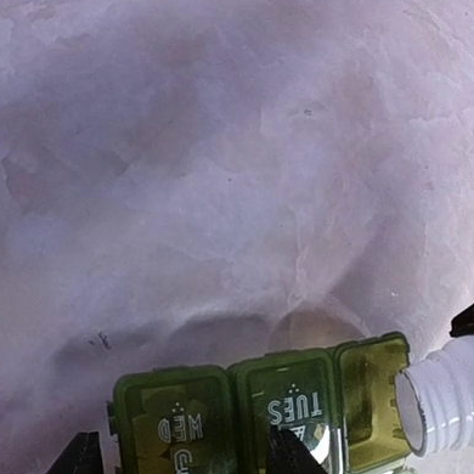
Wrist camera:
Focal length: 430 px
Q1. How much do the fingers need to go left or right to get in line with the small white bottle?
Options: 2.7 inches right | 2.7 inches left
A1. 2.7 inches right

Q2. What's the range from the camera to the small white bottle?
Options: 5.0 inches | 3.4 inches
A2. 3.4 inches

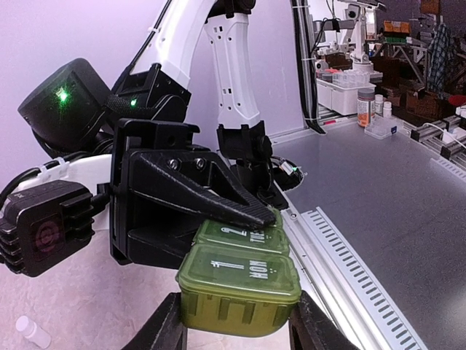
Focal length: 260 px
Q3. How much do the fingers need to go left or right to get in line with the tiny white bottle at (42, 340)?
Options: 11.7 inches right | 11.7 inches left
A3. 11.7 inches left

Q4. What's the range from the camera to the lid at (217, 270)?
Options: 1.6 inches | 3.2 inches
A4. 3.2 inches

